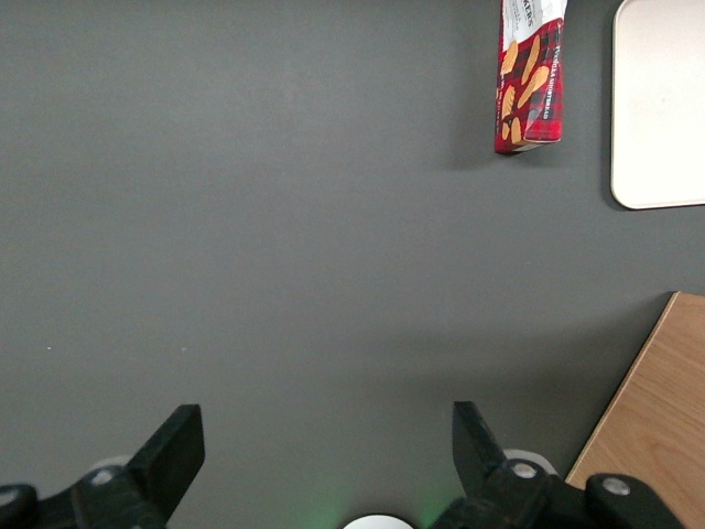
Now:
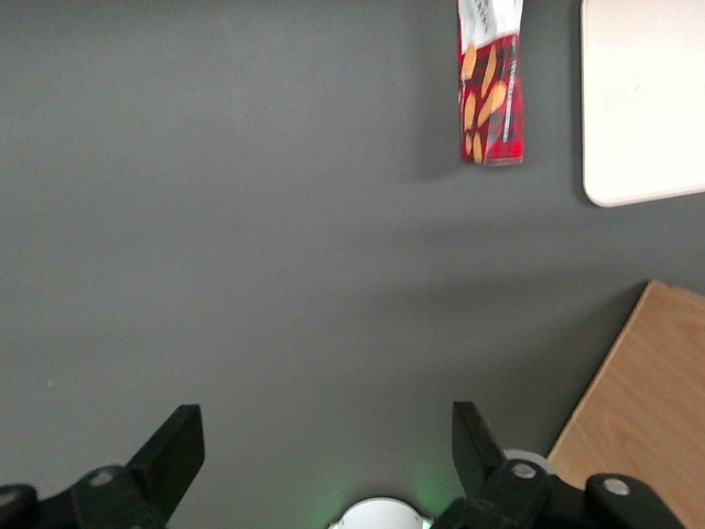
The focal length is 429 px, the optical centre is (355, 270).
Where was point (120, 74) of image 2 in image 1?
[182, 43]
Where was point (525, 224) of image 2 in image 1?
[553, 221]
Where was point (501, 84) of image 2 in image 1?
[544, 66]
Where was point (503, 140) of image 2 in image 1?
[544, 117]
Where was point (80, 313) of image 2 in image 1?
[97, 274]
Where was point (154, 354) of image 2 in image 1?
[165, 325]
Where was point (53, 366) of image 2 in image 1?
[57, 329]
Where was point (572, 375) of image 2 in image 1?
[594, 386]
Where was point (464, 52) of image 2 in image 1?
[505, 50]
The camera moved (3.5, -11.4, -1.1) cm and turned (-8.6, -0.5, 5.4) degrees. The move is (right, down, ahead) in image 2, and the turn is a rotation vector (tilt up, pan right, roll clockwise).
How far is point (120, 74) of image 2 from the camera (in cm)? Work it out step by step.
In image 1: (182, 43)
Lens distortion: small
Corrected for the turn = (182, 43) rotated by (8.6, 0.5, -5.4) degrees = (144, -26)
Disparity in y = -26 - 74 = -100 px
Pixels from centre = -26 - 270 = -296 px
Depth = (focal length · move down - pixels from centre · move ahead) / disparity = (429 · (-11.4) - (-296) · (-1.1)) / (-100) = (-4890.6 - 325.6) / (-100) = -5216.2 / (-100) = 52.2 cm
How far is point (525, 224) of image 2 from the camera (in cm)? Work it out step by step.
In image 1: (553, 221)
Lens distortion: small
Corrected for the turn = (553, 221) rotated by (8.6, 0.5, -5.4) degrees = (555, 134)
Disparity in y = 134 - 224 = -90 px
Pixels from centre = 134 - 270 = -136 px
Depth = (focal length · move down - pixels from centre · move ahead) / disparity = (429 · (-11.4) - (-136) · (-1.1)) / (-90) = (-4890.6 - 149.6) / (-90) = -5040.2 / (-90) = 56.0 cm
